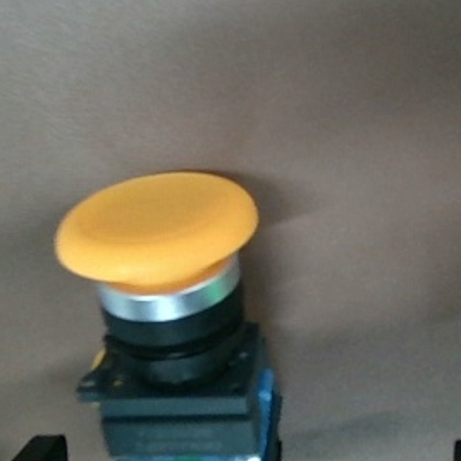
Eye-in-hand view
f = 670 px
the yellow-capped button - width ... 37mm
